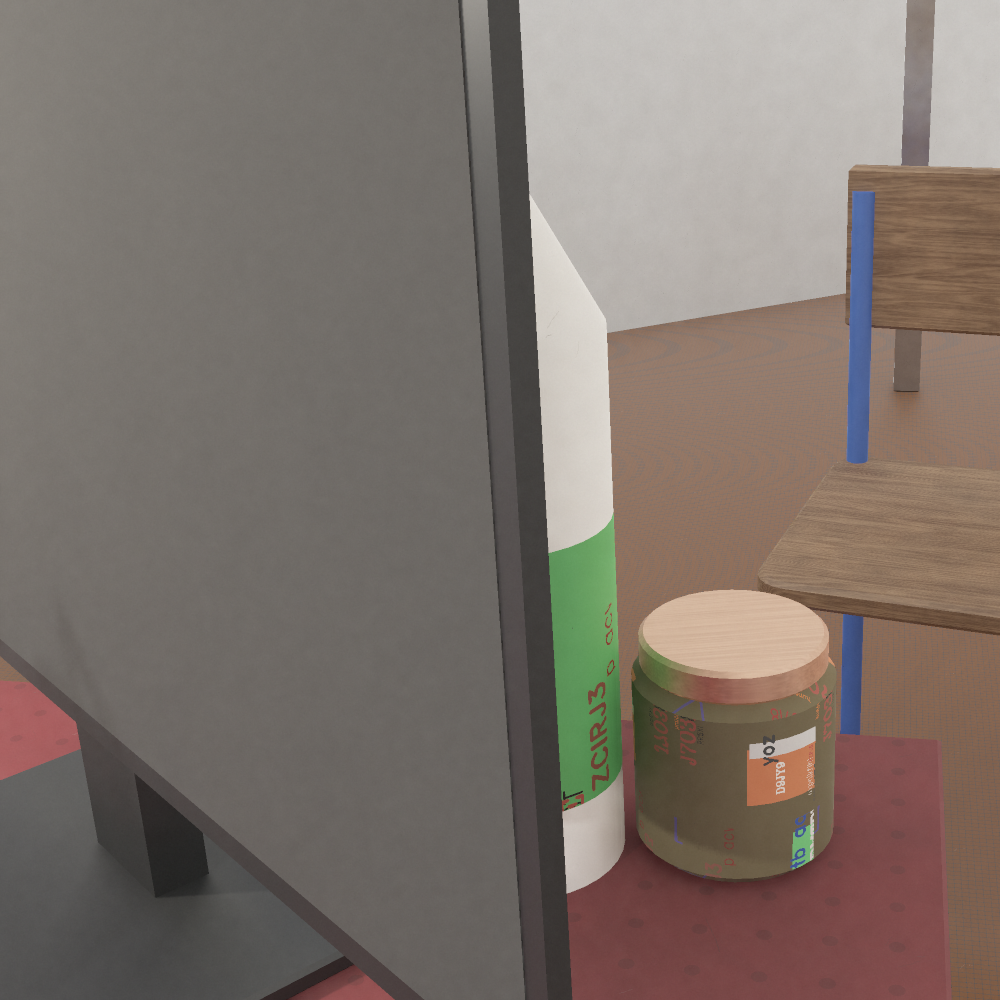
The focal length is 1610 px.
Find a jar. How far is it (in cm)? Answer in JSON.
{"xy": [734, 734], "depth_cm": 63.5}
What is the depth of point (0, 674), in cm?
272.6
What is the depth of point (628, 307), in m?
4.361
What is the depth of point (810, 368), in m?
3.979
